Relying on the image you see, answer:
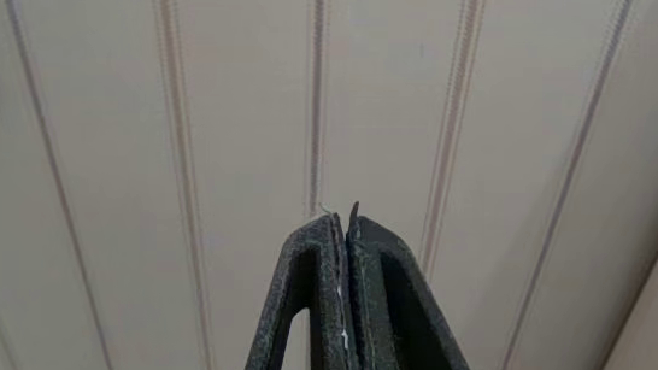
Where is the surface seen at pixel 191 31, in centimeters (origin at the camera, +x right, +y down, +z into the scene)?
(-11.5, -12.5, 66.1)

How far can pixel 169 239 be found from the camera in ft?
2.667

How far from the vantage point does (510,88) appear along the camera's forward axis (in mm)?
715

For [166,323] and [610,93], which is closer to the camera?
[610,93]

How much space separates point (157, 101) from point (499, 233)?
37.2 cm

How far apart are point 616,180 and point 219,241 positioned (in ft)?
1.305

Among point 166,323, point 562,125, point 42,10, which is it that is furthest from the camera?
point 166,323

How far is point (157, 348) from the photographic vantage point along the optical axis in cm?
93.0

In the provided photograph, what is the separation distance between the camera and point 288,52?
67.9 cm

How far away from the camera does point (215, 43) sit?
2.197ft

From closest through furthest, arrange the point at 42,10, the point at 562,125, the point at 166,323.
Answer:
the point at 42,10 → the point at 562,125 → the point at 166,323

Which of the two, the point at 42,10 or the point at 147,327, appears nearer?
the point at 42,10

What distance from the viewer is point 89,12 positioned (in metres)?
0.644

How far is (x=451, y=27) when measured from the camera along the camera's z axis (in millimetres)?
673

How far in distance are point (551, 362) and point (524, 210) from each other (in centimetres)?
27.0

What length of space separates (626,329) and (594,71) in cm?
34.5

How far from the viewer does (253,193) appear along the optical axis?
0.777 m

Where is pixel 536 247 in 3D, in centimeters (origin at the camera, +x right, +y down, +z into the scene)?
(21.7, 6.8, 84.6)

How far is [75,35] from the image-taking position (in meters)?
0.656

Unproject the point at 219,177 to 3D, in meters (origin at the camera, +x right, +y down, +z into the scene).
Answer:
(-0.107, -0.006, 0.764)

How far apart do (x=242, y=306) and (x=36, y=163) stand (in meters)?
0.283

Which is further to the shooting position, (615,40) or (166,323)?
(166,323)

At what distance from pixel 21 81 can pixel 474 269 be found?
0.495 meters
